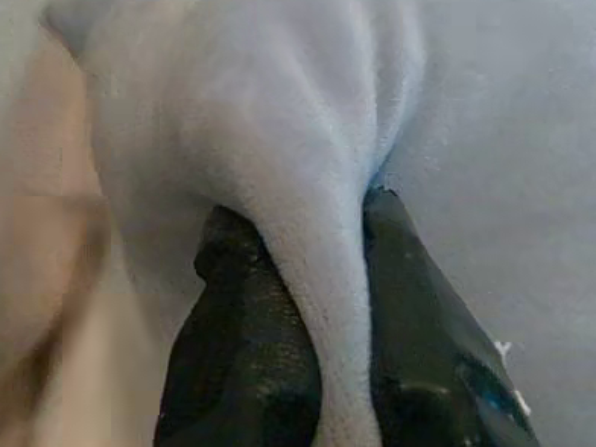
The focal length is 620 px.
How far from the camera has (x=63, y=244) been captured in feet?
1.066

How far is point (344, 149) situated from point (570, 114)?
0.058m

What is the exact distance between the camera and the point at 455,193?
107 mm

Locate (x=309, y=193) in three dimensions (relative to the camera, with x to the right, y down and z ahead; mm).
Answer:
(1, -3, 72)

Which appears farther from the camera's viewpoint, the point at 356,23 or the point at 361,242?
the point at 356,23

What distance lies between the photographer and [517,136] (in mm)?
112

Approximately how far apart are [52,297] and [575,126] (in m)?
0.261

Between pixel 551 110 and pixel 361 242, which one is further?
pixel 551 110

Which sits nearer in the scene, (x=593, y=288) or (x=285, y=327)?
(x=285, y=327)

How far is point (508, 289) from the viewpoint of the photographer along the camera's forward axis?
0.101 metres

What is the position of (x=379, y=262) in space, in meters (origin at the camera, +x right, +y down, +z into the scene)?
(0.009, 0.004, 0.071)

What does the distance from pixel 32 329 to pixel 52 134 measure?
0.127 meters

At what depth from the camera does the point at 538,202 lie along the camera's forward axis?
0.108 metres

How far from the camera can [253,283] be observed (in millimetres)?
68

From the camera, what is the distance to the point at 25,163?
304 millimetres

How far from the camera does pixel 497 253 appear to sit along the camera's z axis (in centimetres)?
10.5

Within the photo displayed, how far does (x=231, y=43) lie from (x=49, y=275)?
0.795 ft

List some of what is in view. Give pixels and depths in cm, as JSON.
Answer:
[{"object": "grey fabric", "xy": [379, 81], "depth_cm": 9.6}]
